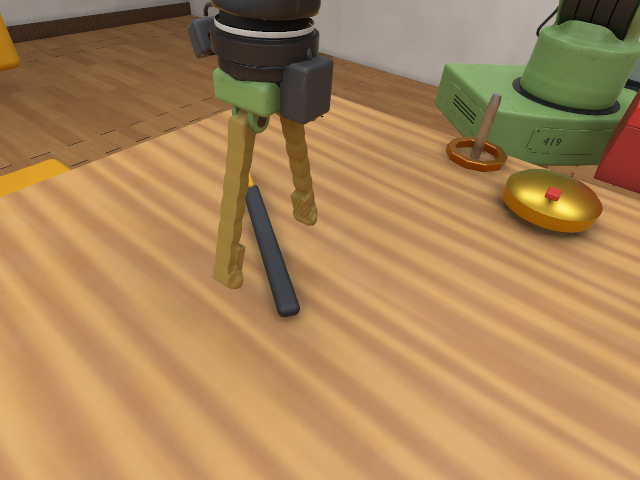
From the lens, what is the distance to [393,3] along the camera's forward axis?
3.02 metres

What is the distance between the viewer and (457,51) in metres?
2.92

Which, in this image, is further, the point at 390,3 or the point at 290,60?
the point at 390,3

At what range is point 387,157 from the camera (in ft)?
2.06

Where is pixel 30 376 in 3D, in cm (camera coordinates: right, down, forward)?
(-23.4, 11.0, 31.4)

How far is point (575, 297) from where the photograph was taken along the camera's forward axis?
0.42 m

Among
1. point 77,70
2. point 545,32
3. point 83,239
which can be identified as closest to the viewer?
point 83,239

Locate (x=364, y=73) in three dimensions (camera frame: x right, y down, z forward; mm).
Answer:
(374, -1399, 3265)

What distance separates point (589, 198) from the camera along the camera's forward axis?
19.70 inches

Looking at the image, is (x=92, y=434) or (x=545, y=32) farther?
(x=545, y=32)

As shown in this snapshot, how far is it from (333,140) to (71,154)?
74.34 inches

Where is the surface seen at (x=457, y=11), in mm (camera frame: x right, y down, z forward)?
(985, -1638, 2784)

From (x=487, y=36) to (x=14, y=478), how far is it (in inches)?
128.68

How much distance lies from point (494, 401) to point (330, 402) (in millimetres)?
137

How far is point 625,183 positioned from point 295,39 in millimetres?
606

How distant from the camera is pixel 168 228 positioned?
1.514 feet

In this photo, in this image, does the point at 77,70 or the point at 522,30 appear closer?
the point at 522,30

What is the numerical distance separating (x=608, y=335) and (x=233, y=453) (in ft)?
1.21

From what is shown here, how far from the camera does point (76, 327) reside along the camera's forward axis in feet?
1.15

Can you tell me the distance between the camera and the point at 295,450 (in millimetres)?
285

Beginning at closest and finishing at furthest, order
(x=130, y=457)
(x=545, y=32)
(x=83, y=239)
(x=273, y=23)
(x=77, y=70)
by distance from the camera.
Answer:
(x=273, y=23) < (x=130, y=457) < (x=83, y=239) < (x=545, y=32) < (x=77, y=70)

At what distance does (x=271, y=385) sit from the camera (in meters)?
0.32

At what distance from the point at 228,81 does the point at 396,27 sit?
3331mm
